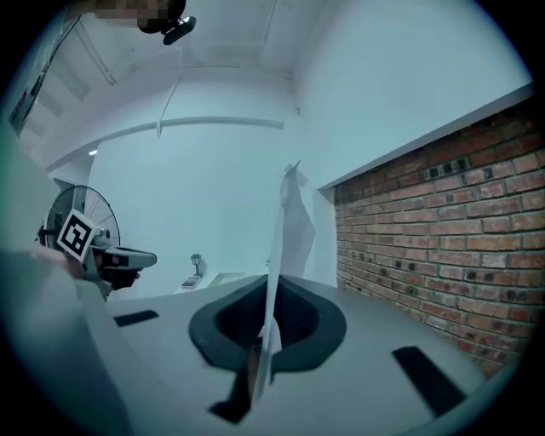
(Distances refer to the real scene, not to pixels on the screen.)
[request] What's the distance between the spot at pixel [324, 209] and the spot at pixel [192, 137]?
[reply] 135.1 cm
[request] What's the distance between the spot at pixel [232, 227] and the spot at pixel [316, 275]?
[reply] 77.0 cm
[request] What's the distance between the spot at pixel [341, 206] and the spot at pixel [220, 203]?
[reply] 95.7 cm
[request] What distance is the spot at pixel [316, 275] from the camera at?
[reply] 94.5 cm
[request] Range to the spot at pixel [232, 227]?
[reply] 99.1 cm
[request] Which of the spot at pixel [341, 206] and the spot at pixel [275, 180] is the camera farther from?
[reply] the spot at pixel [275, 180]
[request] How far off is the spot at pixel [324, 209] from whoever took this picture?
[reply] 101.7 cm
